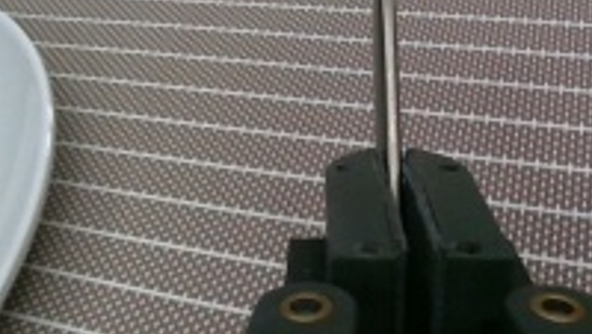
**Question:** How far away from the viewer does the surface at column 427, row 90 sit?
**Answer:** 17.6 centimetres

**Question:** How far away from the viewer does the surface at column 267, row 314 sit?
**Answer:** 6.9 centimetres

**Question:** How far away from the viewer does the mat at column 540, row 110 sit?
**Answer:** 16.4 centimetres

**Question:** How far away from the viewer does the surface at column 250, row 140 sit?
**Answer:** 17.9 centimetres

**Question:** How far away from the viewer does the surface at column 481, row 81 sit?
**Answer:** 17.4 centimetres

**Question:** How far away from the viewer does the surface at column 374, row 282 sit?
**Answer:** 7.7 centimetres

